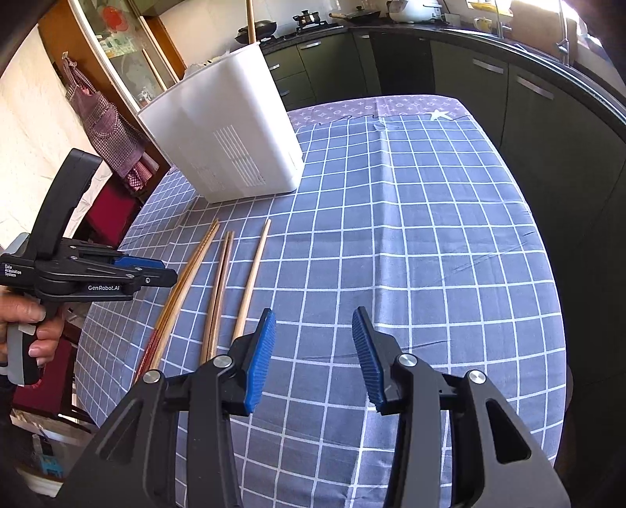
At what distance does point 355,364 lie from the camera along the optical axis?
0.14m

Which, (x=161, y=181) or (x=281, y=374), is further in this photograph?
(x=161, y=181)

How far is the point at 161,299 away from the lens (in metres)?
0.23

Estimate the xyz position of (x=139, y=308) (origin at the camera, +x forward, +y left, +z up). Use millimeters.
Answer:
(234, 208, -61)

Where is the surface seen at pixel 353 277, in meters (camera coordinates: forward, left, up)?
(0.177, -0.031, -0.014)

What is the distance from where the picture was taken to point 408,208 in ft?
0.64

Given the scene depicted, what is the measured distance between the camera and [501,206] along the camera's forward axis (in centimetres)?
16.5

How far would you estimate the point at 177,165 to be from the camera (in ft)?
0.78

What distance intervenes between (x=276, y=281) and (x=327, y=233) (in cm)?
6.0

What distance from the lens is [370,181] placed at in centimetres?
22.4

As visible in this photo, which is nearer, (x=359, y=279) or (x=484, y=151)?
(x=359, y=279)

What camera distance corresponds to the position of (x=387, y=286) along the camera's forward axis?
0.16 metres

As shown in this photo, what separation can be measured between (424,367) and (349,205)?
16.8cm

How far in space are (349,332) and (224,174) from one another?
0.20m

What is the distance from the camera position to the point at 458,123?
0.807ft

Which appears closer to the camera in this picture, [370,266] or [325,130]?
[370,266]

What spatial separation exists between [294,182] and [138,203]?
5.076 ft

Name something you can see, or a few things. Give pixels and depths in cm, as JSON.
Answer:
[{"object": "holder", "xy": [222, 132], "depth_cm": 19.0}]
